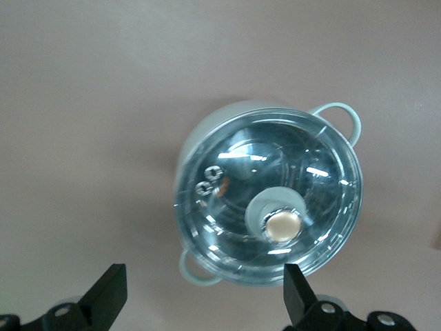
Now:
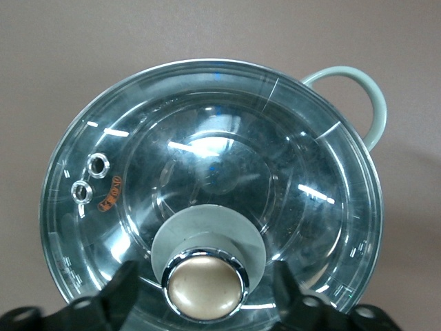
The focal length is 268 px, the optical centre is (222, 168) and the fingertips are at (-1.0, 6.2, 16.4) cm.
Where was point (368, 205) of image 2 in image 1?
[354, 176]
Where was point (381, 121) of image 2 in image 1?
[358, 130]
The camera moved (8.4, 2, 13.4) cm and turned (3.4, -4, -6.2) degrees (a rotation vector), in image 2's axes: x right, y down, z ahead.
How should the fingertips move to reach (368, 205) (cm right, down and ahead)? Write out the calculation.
In image 1: (354, 176)
Lens distortion: small, but the shift is too small to rely on once the turn is undone
Depth by eye ≈ 16.6 cm
Right of the camera ≈ 9.2 cm
Down from the camera ≈ 2.3 cm
From the fingertips = (right, down, depth) − fingertips = (9.2, 2.3, 16.6) − (-1.0, 6.2, 16.4) = (10.2, -3.9, 0.2) cm
Between the fingers? no
